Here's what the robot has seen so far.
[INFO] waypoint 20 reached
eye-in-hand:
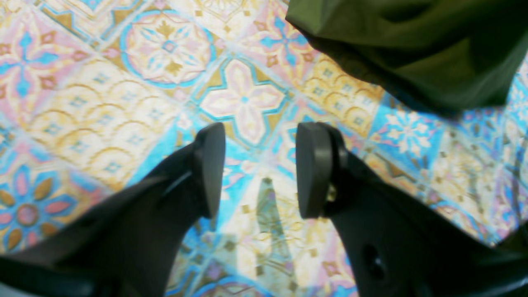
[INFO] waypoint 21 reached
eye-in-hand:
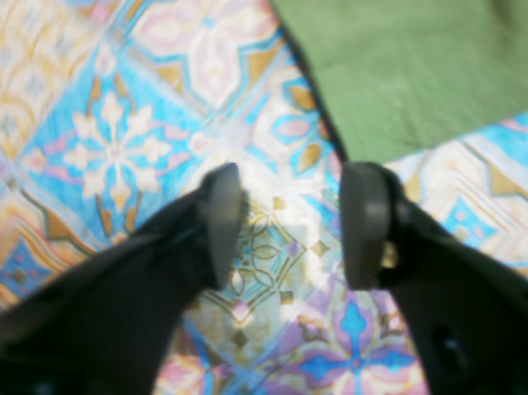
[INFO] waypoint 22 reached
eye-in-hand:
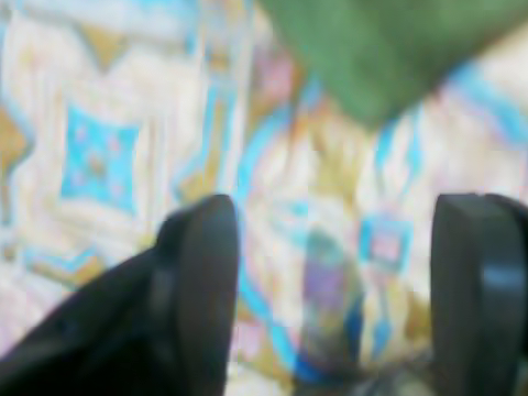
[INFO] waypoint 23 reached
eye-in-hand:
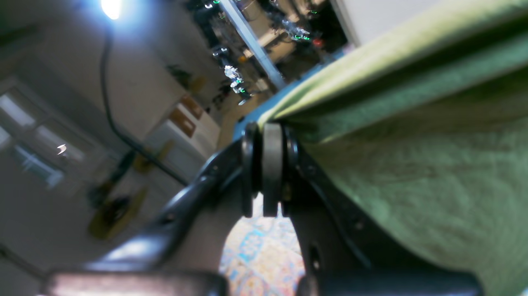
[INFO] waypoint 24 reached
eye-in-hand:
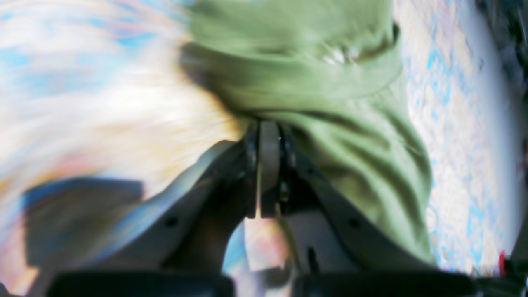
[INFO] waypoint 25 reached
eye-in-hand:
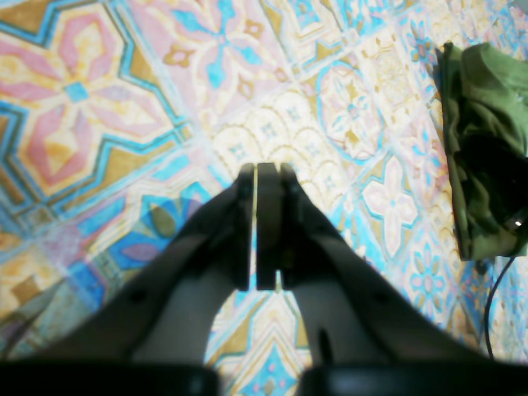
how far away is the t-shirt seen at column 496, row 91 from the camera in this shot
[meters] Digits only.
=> 0.340
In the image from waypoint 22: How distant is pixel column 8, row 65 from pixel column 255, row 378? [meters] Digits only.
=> 0.121
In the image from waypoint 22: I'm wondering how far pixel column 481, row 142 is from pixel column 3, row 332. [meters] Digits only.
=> 0.173
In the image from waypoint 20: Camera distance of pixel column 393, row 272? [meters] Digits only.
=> 0.063
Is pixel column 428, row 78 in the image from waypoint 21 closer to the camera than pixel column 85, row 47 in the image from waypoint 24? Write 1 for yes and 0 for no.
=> 0
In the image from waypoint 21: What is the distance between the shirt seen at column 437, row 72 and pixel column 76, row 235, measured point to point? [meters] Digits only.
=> 0.219
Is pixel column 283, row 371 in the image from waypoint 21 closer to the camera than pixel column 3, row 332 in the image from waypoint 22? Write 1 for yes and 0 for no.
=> 1
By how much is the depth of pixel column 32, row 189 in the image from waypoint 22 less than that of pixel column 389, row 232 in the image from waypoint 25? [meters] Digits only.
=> 0.054
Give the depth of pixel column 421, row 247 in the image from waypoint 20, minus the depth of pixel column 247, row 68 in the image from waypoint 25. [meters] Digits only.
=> -0.136
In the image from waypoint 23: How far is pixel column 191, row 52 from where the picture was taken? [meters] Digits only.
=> 3.978
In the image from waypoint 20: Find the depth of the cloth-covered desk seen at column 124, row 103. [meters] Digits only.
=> 0.196
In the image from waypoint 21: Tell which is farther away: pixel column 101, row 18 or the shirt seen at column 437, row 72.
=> pixel column 101, row 18
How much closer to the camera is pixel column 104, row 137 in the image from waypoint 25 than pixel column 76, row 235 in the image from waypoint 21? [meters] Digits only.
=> 0.047
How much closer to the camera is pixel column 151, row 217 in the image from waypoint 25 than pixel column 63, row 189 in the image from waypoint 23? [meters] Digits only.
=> 2.317
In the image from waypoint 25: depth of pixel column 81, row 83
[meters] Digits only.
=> 0.133
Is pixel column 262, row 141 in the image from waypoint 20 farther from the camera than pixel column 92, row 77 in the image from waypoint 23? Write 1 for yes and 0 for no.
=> 0
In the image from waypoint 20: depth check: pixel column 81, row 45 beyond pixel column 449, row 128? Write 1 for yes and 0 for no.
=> 0
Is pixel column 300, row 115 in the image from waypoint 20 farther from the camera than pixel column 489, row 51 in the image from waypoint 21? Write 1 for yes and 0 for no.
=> 1
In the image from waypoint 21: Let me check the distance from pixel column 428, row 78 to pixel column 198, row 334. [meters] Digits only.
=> 0.190
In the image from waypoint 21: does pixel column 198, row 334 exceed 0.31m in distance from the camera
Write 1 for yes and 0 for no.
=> 0
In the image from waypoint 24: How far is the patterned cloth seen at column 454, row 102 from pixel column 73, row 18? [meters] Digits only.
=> 0.580
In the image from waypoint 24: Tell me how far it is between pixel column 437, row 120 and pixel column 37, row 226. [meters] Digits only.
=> 0.486
